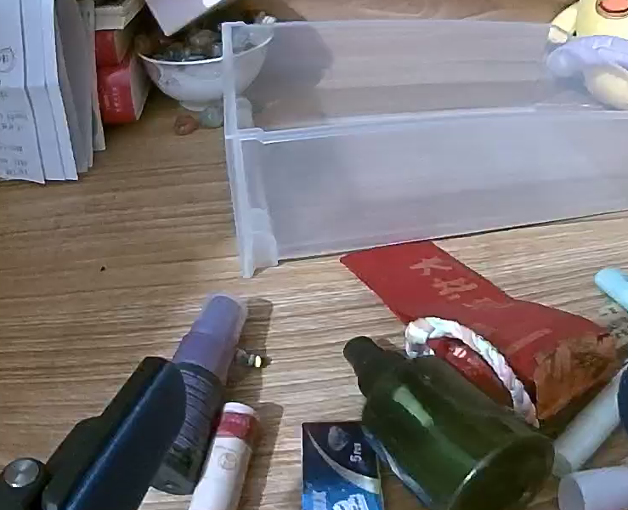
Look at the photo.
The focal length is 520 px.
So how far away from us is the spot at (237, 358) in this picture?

8.6 inches.

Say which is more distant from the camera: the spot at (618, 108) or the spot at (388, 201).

The spot at (618, 108) is the farther one.

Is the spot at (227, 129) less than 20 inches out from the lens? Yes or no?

Yes

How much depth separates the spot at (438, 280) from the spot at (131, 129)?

Around 5.5 inches, I think.

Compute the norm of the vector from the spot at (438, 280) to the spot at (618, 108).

About 7.5 inches.

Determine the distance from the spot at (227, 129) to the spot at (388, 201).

It's about 3.4 inches.

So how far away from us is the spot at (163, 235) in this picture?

11.1 inches, roughly.

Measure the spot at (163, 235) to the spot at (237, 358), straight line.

approx 3.8 inches

